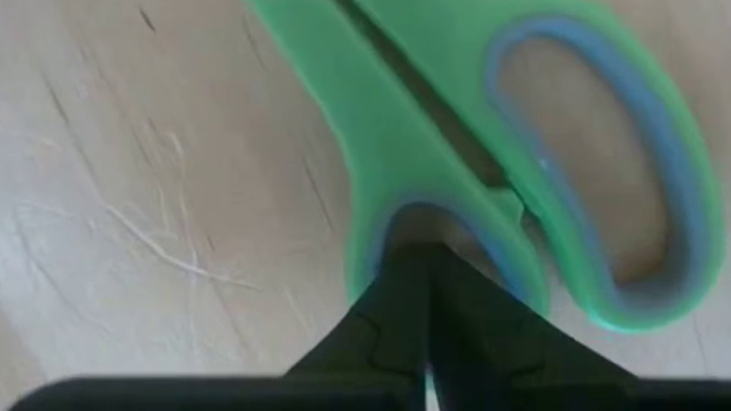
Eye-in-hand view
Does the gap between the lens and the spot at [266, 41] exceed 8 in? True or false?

false

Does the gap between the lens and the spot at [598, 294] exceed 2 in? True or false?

true

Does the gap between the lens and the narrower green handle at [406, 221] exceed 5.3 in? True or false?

false

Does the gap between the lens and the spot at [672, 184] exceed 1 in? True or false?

true

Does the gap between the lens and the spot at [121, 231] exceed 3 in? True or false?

true

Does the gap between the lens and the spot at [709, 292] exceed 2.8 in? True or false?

true

